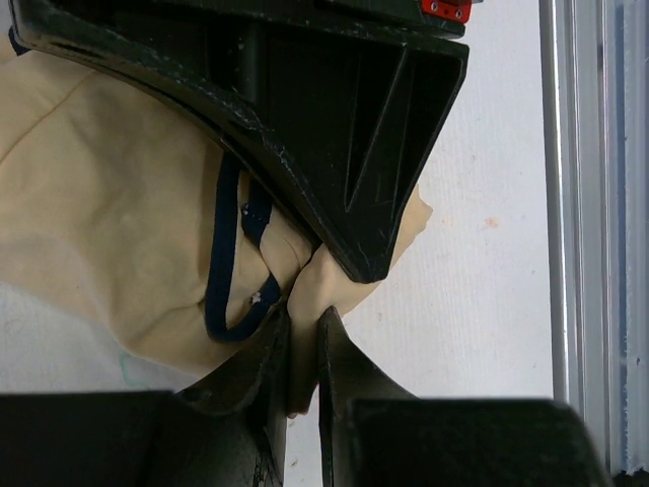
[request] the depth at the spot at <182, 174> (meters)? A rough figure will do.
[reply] About 0.13 m
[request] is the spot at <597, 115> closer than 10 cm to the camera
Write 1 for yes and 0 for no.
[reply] 0
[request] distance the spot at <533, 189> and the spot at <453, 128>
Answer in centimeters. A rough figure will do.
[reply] About 7 cm
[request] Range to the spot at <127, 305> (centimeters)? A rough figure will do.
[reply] About 12 cm
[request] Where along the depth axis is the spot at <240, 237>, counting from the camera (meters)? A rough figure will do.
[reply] About 0.13 m
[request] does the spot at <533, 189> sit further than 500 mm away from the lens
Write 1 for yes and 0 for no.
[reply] 0
